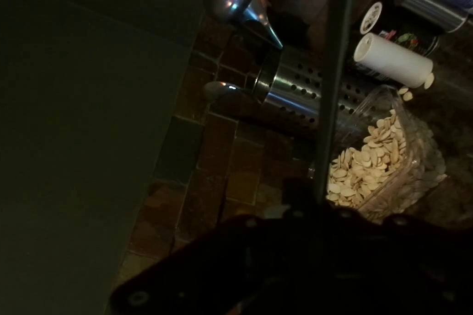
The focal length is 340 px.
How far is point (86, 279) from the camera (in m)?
0.354
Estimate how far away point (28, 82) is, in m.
0.437
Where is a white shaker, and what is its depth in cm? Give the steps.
Position in the image: (395, 60)
Edges: (357, 44), (427, 77)
Apparent size = √((427 - 357)² + (77 - 44)²) = 77 px
Actual size ≈ 9.8 cm
Depth = focal length × actual size / apparent size = 340 × 9.8 / 77 = 43.3 cm
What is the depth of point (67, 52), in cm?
47.8
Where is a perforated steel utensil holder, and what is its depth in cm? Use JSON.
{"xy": [295, 91], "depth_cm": 45.0}
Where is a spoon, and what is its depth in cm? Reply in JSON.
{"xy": [222, 90], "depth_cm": 44.4}
